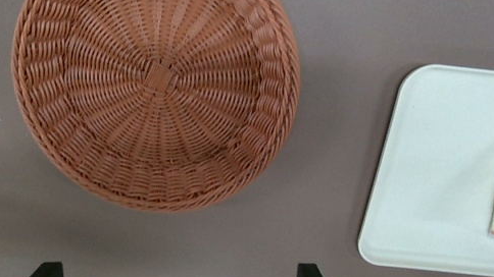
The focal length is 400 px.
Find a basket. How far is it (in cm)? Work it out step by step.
Position in the image: (156, 57)
Endpoints: (12, 68), (298, 68)
Apparent span = 298 - 12 = 286 px
Physical span ≈ 28.8 cm
Distance = focal length * physical span / apparent span = 400 * 28.8 / 286 = 40.3 cm
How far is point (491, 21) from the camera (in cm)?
41.5
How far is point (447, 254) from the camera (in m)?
0.518
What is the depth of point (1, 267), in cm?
56.1
